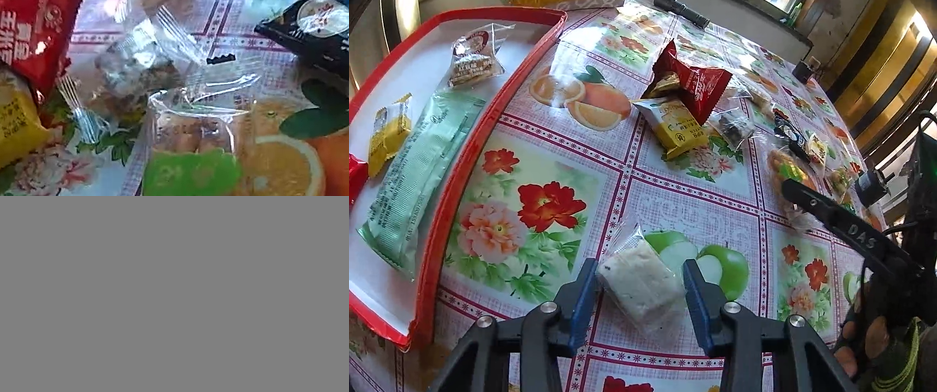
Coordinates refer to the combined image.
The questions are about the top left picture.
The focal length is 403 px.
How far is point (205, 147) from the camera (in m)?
0.125
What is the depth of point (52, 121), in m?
0.193
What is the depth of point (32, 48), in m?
0.185
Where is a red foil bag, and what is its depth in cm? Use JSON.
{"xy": [28, 26], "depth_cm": 18.2}
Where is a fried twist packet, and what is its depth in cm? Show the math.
Location: (191, 189)
Edges: (143, 186), (250, 193)
Size in the image = √((250 − 143)² + (193 − 186)²) = 107 px
Physical size ≈ 3.3 cm
Distance = focal length × physical size / size in the image = 403 × 3.3 / 107 = 12.4 cm
